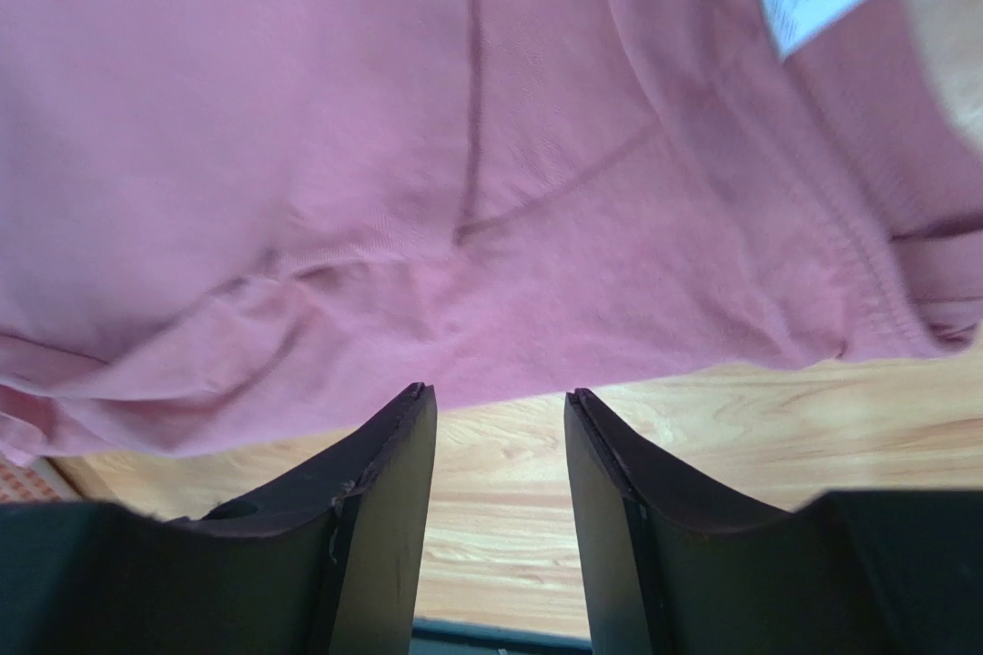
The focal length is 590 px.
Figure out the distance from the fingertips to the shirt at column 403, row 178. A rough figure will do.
12 cm
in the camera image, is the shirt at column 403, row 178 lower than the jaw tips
no
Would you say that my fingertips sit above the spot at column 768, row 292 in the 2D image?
no
